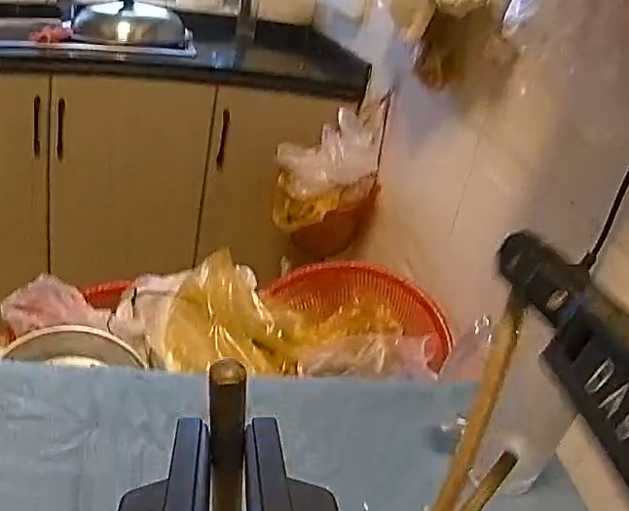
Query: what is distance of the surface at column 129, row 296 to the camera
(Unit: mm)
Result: 809 mm
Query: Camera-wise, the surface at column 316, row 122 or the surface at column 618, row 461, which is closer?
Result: The surface at column 618, row 461
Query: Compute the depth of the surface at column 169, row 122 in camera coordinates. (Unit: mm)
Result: 1268 mm
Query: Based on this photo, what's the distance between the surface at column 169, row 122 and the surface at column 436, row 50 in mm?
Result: 621 mm
